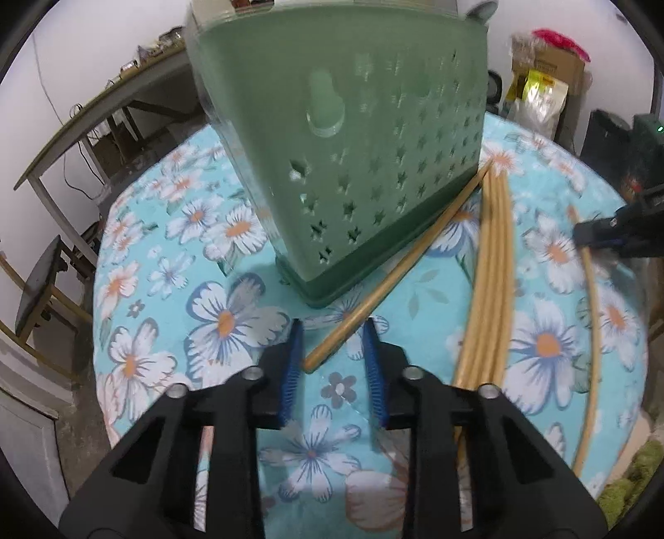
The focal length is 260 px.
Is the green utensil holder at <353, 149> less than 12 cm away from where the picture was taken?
yes
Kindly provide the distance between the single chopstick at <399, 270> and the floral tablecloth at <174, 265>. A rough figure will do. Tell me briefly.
My estimate is 17 cm.
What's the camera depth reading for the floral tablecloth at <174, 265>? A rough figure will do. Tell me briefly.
About 18 cm.
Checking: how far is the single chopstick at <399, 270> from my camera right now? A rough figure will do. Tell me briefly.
Its depth is about 14 cm.
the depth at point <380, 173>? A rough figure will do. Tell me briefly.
Around 12 cm.
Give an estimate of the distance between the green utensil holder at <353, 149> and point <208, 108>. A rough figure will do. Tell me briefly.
6 cm
